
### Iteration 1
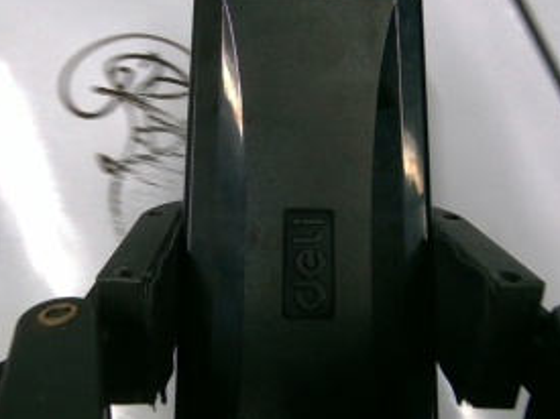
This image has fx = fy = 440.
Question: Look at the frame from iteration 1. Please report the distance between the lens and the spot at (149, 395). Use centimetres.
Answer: The estimated depth of the spot at (149, 395) from the camera is 6.5 centimeters.


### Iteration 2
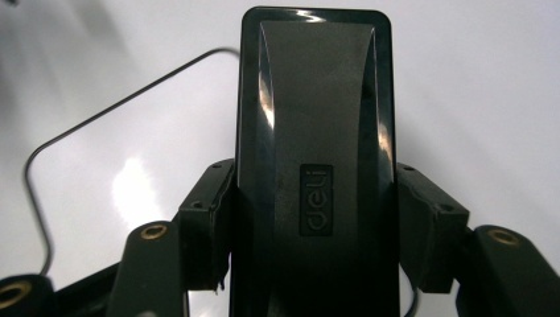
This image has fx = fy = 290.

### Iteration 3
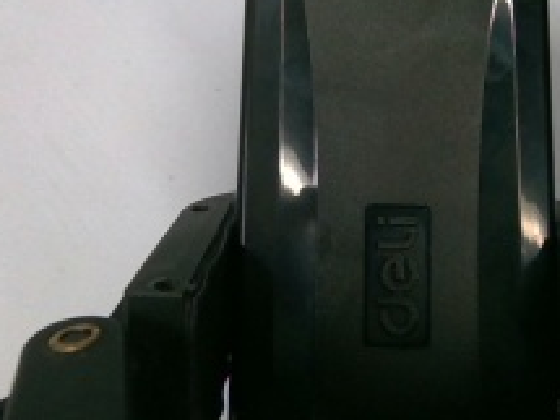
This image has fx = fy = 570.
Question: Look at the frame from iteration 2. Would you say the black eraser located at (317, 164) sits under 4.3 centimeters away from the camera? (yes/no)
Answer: no

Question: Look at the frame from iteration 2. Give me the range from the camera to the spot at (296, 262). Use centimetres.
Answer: The spot at (296, 262) is at a depth of 7.1 centimeters.


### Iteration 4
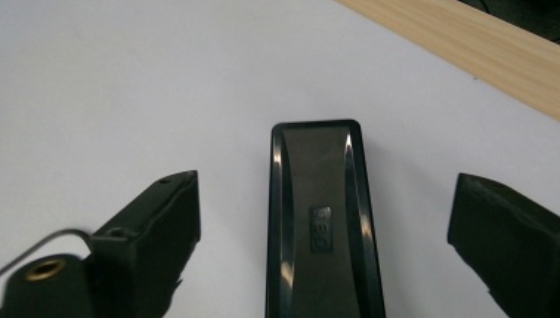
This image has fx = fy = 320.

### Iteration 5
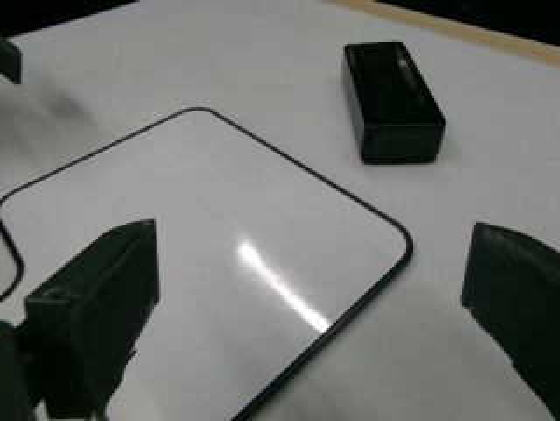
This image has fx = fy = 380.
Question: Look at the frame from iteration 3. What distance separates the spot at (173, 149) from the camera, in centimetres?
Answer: The spot at (173, 149) appears at a camera distance of 14.0 centimeters.

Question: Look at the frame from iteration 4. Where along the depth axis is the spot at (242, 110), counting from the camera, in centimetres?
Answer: Looking through the camera, the spot at (242, 110) is about 22.1 centimeters away.

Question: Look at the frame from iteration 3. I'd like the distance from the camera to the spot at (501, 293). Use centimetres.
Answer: The distance from the camera to the spot at (501, 293) is 7.3 centimeters.

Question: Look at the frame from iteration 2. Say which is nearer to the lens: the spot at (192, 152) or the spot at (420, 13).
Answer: When the spot at (192, 152) and the spot at (420, 13) are compared by distance to the camera, the closer is the spot at (192, 152).

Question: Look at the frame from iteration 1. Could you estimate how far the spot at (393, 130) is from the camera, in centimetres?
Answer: The camera is separated from the spot at (393, 130) by 7.9 centimeters.

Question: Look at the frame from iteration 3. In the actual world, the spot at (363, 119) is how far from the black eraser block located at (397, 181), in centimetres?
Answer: The spot at (363, 119) and the black eraser block located at (397, 181) sit about 1.0 centimeters from each other.

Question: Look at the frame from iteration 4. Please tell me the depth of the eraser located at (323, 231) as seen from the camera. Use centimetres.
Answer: As far as I can tell, the eraser located at (323, 231) is 14.2 centimeters from the camera.

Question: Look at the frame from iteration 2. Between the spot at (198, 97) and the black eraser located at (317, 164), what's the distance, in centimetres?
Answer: The estimated distance from the black eraser located at (317, 164) to the spot at (198, 97) is 14.2 centimeters.

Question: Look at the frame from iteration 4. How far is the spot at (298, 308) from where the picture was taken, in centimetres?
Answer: The depth of the spot at (298, 308) is 12.8 centimeters.

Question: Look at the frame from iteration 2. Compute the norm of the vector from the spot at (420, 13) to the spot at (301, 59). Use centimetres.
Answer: Taking depth into account, the spot at (420, 13) and the spot at (301, 59) are 18.2 centimeters apart.

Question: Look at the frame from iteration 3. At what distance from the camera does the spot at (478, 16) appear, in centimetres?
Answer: The camera is separated from the spot at (478, 16) by 7.7 centimeters.

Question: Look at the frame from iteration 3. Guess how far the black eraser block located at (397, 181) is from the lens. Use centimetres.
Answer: The estimated depth of the black eraser block located at (397, 181) from the camera is 7.6 centimeters.

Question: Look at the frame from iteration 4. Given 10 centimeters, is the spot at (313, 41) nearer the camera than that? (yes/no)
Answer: no

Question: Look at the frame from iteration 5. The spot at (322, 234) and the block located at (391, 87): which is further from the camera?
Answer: Of the spot at (322, 234) and the block located at (391, 87), the more distant from the viewpoint is the block located at (391, 87).

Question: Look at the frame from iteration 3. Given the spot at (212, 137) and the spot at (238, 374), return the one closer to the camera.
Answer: Between the spot at (212, 137) and the spot at (238, 374), the one that comes first in depth is the spot at (238, 374).

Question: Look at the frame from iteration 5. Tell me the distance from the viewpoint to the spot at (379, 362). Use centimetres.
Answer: The spot at (379, 362) sits 15.6 centimeters from the camera.

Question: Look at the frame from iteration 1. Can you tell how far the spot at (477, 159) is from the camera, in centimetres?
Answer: The spot at (477, 159) is at a depth of 12.5 centimeters.

